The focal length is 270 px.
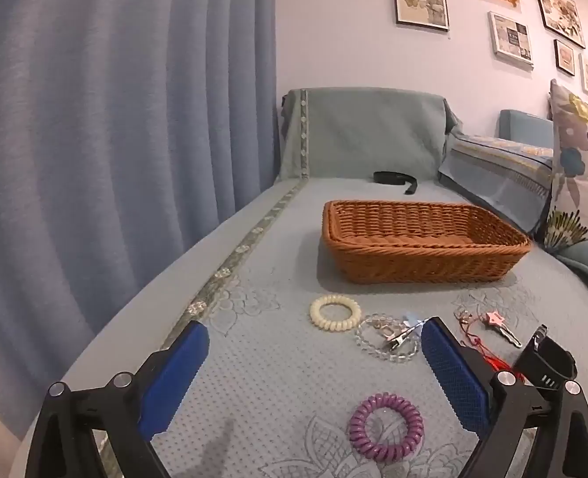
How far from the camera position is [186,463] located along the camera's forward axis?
0.414 ft

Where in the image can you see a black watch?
(545, 364)

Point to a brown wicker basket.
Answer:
[422,242]

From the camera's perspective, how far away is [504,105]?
1.051 metres

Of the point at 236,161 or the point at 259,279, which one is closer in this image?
the point at 259,279

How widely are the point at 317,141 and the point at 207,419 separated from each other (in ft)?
3.879

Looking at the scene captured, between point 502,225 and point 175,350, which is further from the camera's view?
point 502,225

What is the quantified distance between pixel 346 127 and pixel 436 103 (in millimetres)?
474

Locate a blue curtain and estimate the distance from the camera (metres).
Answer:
(96, 132), 0.324 metres

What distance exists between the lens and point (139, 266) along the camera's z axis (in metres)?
0.472

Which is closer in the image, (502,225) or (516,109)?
(502,225)

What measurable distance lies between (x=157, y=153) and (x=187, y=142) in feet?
0.505

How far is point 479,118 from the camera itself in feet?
3.688

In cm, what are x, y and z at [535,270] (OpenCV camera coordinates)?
(39.7, 4.9, 31.2)

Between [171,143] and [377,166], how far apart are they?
2.873 ft

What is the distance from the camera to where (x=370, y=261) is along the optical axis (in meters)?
0.290

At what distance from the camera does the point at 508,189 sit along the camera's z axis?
22.03 inches

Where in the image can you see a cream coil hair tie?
(334,313)

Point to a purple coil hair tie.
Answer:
(386, 426)

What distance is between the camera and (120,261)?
40.7 cm

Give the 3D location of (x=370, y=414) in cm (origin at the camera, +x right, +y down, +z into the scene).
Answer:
(5.3, 12.7, 16.1)

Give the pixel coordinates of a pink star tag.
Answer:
[499, 321]

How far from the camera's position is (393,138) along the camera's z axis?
43.73 inches
